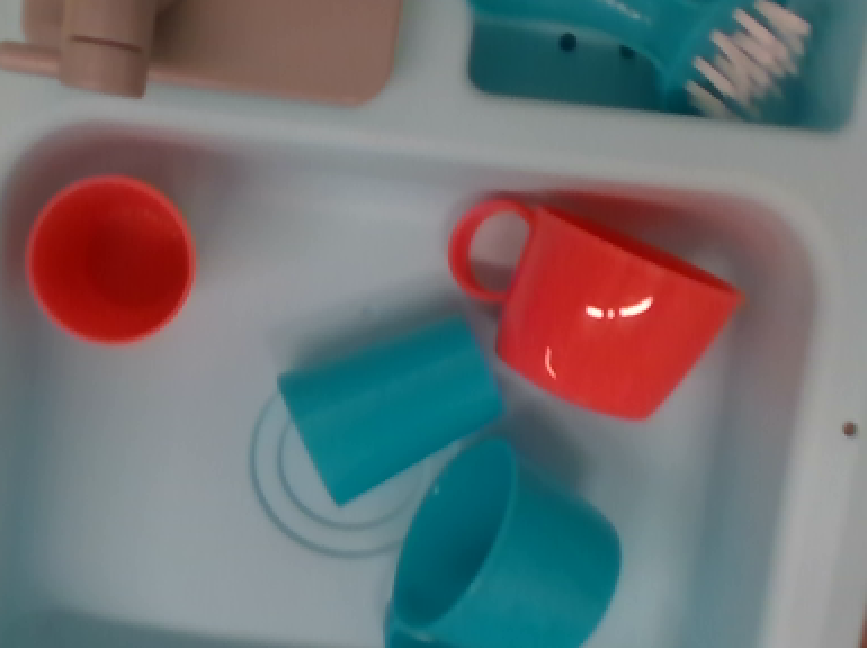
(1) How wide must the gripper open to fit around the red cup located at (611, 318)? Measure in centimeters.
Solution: Around 4.3 centimetres.
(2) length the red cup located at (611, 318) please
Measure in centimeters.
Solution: Around 7.3 centimetres.
